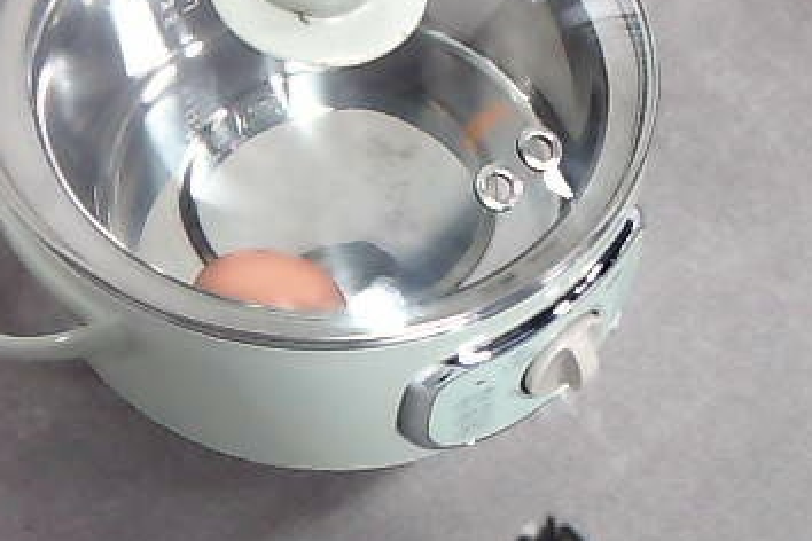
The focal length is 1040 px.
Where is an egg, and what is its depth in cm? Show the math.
Location: (260, 276)
Opposite edges: (207, 266), (340, 292)
Size in pixels = sqrt((340 - 207)^2 + (292 - 266)^2) = 136 px
Physical size ≈ 5.0 cm
Distance = focal length * physical size / size in pixels = 1040 * 5.0 / 136 = 38.2 cm
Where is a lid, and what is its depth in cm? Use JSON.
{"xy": [310, 65], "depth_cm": 33.9}
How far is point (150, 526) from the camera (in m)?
0.433
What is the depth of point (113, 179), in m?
0.406
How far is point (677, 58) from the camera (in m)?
0.579
